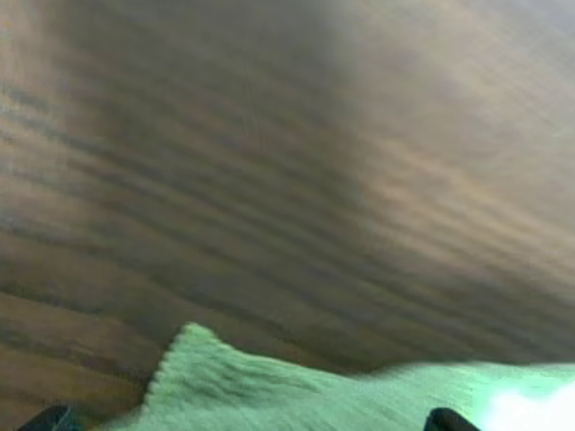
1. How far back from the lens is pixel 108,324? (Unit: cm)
~12.1 cm.
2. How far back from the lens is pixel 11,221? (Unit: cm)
~11.4 cm.
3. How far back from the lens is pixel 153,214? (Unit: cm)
~12.9 cm.
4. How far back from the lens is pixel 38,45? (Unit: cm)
~12.0 cm.
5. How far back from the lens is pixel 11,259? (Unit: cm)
~11.3 cm.
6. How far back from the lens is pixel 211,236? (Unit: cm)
~13.6 cm.
